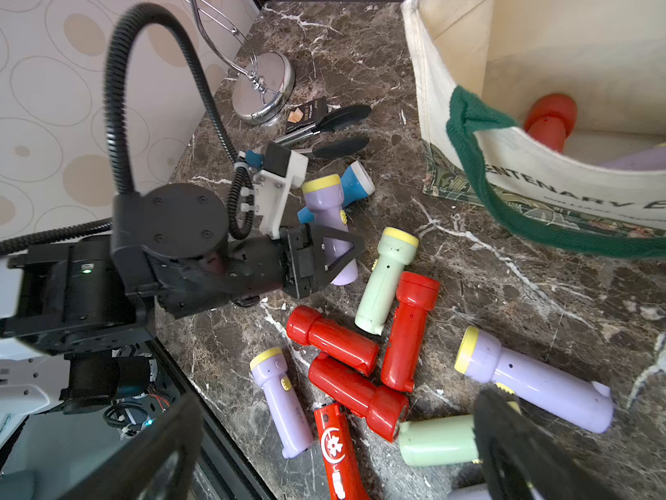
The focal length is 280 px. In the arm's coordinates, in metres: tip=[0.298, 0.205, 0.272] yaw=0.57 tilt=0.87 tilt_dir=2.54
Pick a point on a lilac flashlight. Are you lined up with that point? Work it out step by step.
Lilac flashlight: pixel (326, 207)
Spot straight below the gripper: (433, 367)
Offset right in the image ≈ -0.103 m
Offset up in the image ≈ 0.175 m
Image right, in the arm's axes = (cos(yaw), sin(yaw)) = (cos(0.57), sin(0.57)) = (0.842, 0.540)
Image up, in the arm's axes = (-sin(yaw), cos(yaw)) = (-0.540, 0.842)
Move = offset right × image right + offset up × image up = -0.103 × (0.842, 0.540) + 0.175 × (-0.540, 0.842) = (-0.181, 0.092) m
Target = tip + move = (0.298, 0.205) + (-0.181, 0.092) = (0.117, 0.297) m
Length of the move = √((-0.181)² + 0.092²) = 0.203 m
Lined up (within 0.02 m)? 0.203 ≥ 0.02, so no
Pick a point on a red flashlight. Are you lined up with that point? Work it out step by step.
Red flashlight: pixel (551, 121)
Spot straight below the gripper: (433, 367)
Offset right in the image ≈ 0.144 m
Offset up in the image ≈ 0.225 m
Image right, in the arm's axes = (cos(yaw), sin(yaw)) = (cos(0.57), sin(0.57)) = (0.842, 0.540)
Image up, in the arm's axes = (-sin(yaw), cos(yaw)) = (-0.540, 0.842)
Move = offset right × image right + offset up × image up = 0.144 × (0.842, 0.540) + 0.225 × (-0.540, 0.842) = (0.000, 0.267) m
Target = tip + move = (0.298, 0.205) + (0.000, 0.267) = (0.298, 0.472) m
Length of the move = √(0.000² + 0.267²) = 0.267 m
Lined up (within 0.02 m)? 0.267 ≥ 0.02, so no
